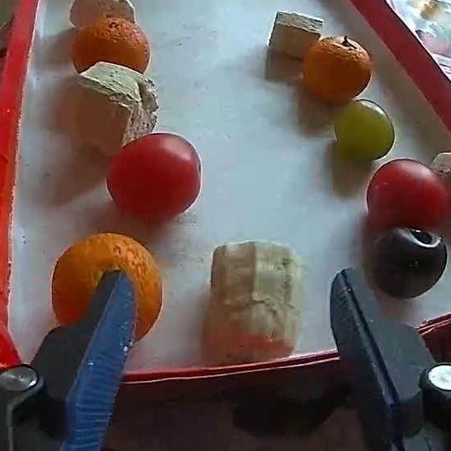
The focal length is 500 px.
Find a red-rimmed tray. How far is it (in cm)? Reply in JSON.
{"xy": [13, 107], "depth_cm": 19.6}
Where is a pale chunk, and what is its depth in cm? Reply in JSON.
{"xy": [253, 303], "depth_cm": 14.2}
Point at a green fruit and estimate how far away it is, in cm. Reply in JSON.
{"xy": [363, 129], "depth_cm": 21.5}
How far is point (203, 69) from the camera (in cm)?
25.8
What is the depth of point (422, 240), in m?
0.167
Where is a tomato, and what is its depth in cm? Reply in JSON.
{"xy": [153, 177], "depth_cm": 17.2}
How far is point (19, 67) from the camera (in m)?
0.215
